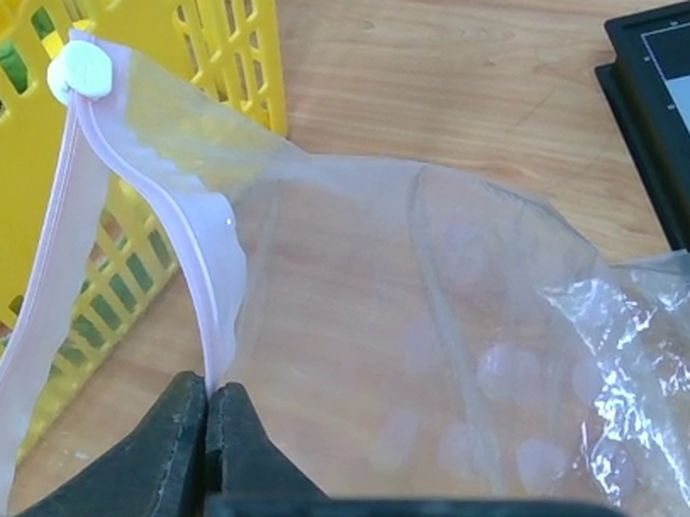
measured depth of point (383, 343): 36.0 centimeters.
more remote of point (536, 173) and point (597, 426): Point (536, 173).
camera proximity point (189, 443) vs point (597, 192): Point (189, 443).
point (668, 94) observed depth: 41.3 centimeters.
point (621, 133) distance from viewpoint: 44.9 centimeters.
